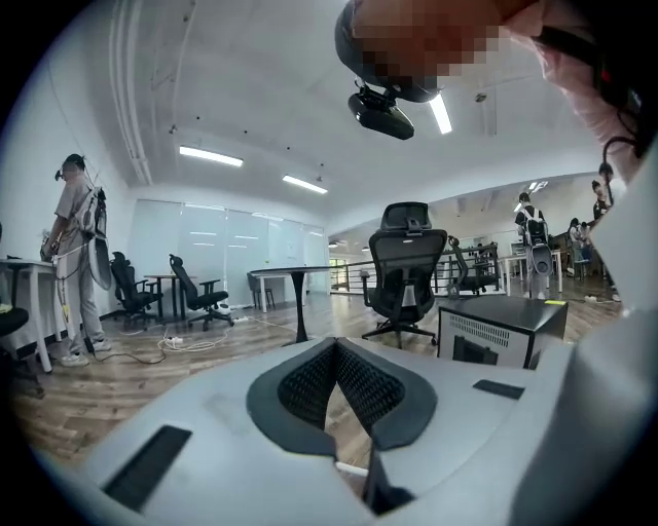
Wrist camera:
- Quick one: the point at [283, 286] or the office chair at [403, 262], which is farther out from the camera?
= point at [283, 286]
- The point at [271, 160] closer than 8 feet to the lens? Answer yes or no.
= no
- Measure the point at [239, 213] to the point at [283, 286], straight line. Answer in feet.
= 7.4
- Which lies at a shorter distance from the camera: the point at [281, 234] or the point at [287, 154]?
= point at [287, 154]
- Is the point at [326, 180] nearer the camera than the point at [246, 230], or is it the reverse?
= point at [246, 230]
